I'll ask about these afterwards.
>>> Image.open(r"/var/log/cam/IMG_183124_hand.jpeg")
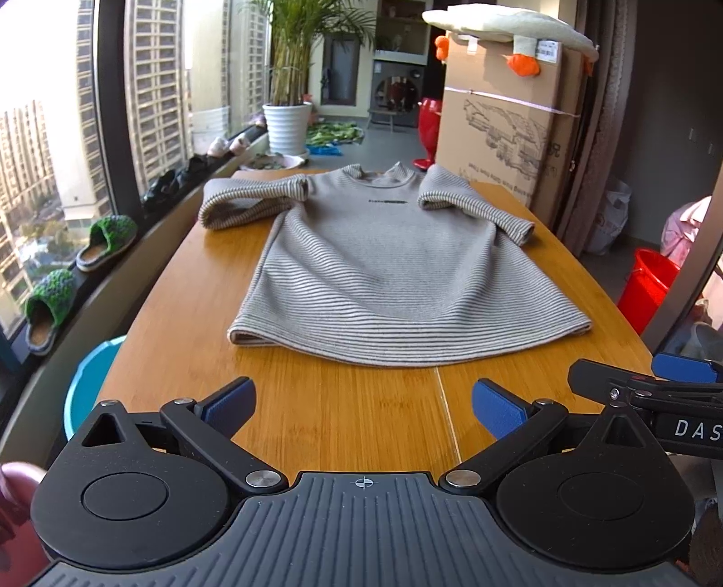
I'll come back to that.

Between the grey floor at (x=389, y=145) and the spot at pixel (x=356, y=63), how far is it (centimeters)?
150.9

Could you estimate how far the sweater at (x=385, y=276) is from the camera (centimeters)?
33.5

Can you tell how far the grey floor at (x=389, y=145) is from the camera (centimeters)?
279.7

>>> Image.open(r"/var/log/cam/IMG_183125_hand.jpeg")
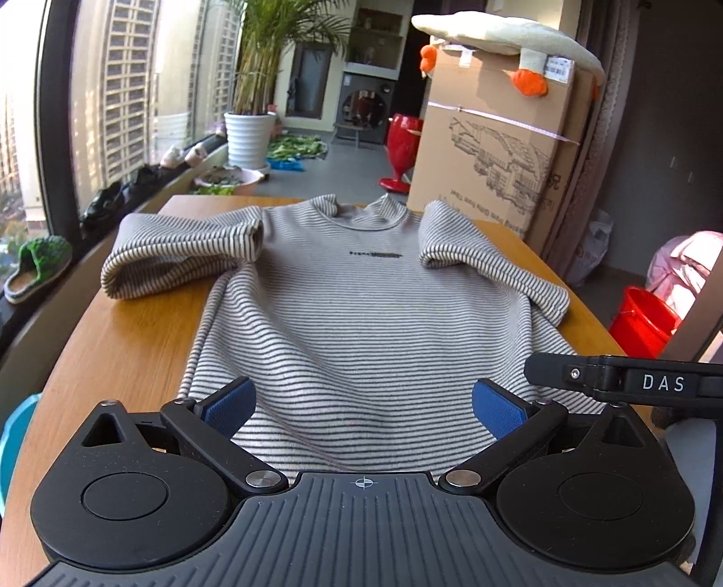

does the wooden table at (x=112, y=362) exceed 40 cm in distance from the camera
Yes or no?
No.

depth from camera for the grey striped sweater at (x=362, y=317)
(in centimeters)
26.4

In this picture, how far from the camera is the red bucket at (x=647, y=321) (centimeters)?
72.9

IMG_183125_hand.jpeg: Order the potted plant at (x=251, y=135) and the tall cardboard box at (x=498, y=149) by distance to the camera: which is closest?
tall cardboard box

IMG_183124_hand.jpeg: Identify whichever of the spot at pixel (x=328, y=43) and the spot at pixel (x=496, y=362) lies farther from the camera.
spot at pixel (x=328, y=43)

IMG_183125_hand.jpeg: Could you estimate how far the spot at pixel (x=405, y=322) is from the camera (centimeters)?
26.7

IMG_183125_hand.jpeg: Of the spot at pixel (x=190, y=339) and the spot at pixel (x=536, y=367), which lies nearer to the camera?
spot at pixel (x=536, y=367)

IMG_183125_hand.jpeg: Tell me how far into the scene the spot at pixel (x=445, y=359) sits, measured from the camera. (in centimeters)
23.9

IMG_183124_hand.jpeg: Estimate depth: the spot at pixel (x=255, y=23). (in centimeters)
223.4

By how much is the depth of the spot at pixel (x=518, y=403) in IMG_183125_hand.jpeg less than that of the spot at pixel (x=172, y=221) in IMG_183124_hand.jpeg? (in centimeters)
101.1

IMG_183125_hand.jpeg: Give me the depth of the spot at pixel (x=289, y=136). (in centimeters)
312.1

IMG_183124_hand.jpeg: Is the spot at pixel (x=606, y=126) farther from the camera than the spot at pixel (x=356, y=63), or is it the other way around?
spot at pixel (x=356, y=63)

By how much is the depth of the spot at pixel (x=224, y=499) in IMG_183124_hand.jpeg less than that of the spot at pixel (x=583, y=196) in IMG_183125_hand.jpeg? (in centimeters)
109.7

